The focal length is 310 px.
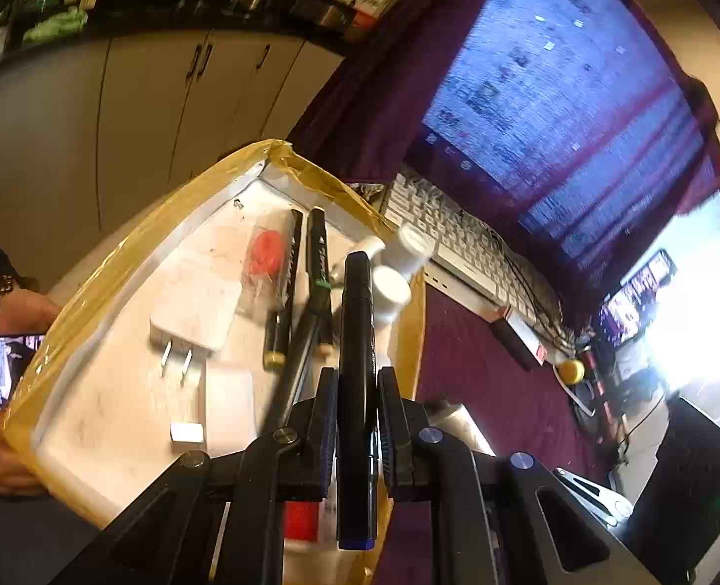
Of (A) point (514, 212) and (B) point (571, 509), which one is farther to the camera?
(A) point (514, 212)

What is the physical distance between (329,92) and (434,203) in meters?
0.190

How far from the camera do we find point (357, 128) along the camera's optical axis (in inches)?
10.80

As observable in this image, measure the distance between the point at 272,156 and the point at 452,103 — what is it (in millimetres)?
235

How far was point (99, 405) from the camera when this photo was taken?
0.103 metres

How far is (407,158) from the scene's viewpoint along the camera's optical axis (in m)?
0.348

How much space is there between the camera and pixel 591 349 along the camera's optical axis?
1.554 ft

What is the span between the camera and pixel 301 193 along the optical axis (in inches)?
10.45

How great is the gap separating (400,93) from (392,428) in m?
0.289

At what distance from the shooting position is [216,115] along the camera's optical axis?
0.912 m

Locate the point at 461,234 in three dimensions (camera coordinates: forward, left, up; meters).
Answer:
(0.381, -0.133, 0.077)

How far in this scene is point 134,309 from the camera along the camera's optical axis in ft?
0.463

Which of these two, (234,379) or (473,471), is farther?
(234,379)

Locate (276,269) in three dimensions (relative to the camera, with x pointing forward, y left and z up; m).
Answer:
(0.204, 0.057, 0.016)

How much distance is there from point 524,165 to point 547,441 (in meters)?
0.354

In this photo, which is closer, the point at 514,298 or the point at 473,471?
the point at 473,471

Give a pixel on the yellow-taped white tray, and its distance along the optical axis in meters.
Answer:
(104, 282), 0.109 meters

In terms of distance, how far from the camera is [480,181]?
35.9 cm
